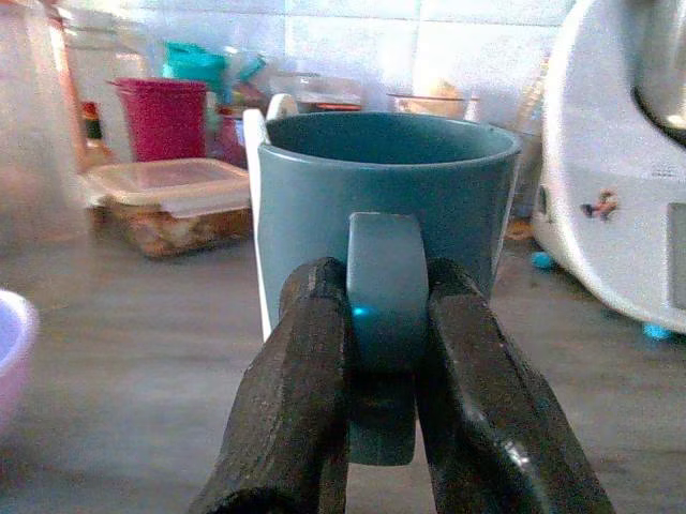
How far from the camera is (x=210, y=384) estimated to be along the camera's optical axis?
232 millimetres

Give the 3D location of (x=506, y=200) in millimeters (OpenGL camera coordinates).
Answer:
(43, 14, -115)

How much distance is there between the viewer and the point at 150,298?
31.3 cm

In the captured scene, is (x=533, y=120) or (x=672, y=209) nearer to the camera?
(x=672, y=209)

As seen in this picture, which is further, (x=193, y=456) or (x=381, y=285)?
(x=193, y=456)

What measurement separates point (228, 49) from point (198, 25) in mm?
48

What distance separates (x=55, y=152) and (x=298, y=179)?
27.6 cm

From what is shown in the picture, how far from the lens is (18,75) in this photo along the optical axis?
0.259m

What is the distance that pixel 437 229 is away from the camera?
97 mm

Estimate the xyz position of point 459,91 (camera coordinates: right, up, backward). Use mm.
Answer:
(136, 188, -504)

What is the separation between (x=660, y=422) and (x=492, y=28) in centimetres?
44.2

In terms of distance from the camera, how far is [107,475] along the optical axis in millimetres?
179

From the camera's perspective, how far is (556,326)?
1.001 feet

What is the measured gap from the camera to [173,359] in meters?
0.251

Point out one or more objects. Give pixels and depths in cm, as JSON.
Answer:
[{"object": "teal mug", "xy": [391, 203], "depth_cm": 9.2}]

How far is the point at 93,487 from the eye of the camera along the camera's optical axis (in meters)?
0.175

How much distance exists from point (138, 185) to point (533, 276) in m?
0.348

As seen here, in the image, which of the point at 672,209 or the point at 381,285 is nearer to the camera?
the point at 381,285
